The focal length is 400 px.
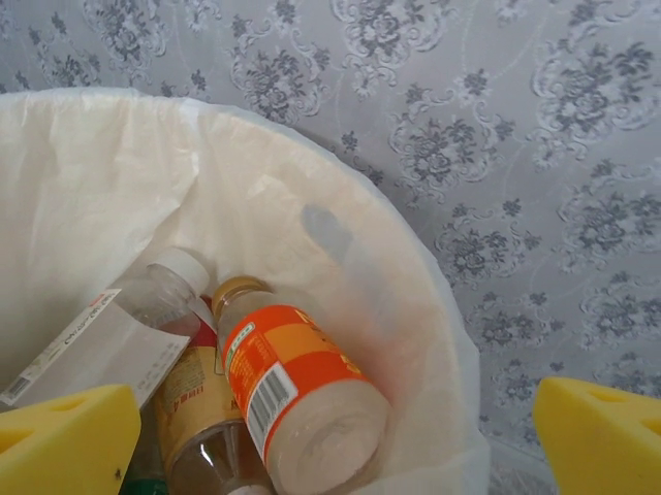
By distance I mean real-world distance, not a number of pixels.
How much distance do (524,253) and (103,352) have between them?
282 mm

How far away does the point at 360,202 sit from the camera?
20.1cm

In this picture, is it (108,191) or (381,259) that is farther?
(108,191)

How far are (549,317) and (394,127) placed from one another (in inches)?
7.67

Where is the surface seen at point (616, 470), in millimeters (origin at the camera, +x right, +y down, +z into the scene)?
(49, 39, 69)

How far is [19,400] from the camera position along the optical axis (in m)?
0.208

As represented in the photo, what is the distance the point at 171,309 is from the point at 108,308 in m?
0.038

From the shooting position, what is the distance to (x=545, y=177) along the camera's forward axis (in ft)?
0.797

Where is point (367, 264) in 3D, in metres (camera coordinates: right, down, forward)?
(0.018, 0.008, 0.205)

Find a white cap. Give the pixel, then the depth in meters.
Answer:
(184, 269), 0.279 meters

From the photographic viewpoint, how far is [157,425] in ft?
0.771

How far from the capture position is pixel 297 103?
0.268m

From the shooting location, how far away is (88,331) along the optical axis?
233mm

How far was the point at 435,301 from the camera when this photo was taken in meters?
0.162

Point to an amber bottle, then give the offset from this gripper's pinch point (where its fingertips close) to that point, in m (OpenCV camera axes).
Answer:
(196, 418), offset (-0.074, 0.056, 0.122)

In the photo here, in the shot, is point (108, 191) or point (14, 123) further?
point (108, 191)

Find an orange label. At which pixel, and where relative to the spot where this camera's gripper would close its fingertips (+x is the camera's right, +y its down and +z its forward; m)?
(300, 397), offset (-0.014, 0.025, 0.068)

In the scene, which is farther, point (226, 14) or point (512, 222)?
point (512, 222)

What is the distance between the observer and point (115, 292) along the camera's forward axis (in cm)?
25.3

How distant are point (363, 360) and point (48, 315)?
0.214 meters
